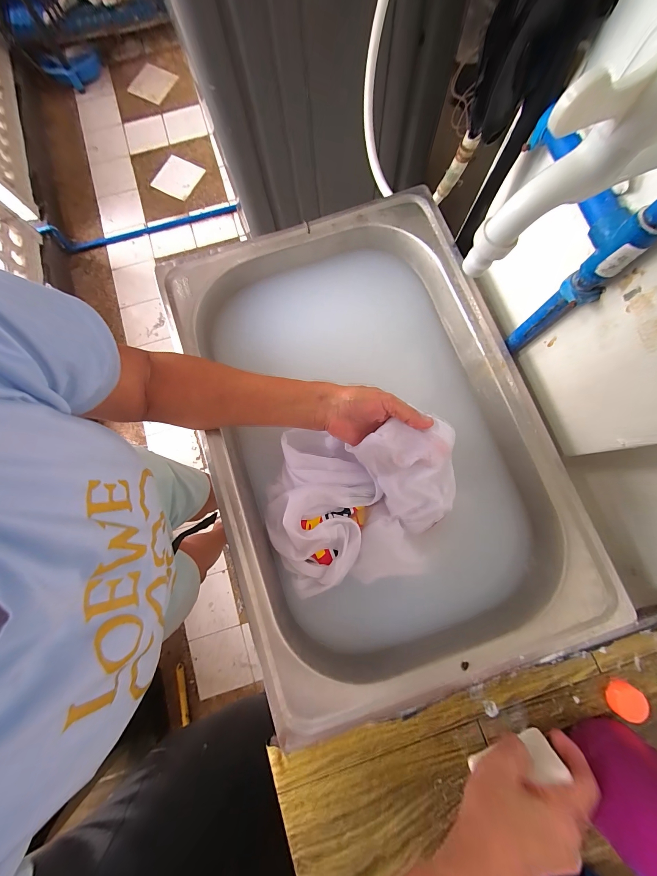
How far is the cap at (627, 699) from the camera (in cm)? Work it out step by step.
Opposite edges: (606, 687), (649, 718)
Actual span ≈ 5.4 cm
Apparent span = √((649 − 606)² + (718 − 687)²) = 53 px
Focal length ≈ 300 px
Depth = focal length × actual span / apparent span = 300 × 5.4 / 53 = 30.6 cm
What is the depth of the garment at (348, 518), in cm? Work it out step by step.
Opposite edges: (266, 505), (453, 505)
Actual span ≈ 22.5 cm
Apparent span = 453 − 266 = 187 px
Depth = focal length × actual span / apparent span = 300 × 22.5 / 187 = 36.1 cm
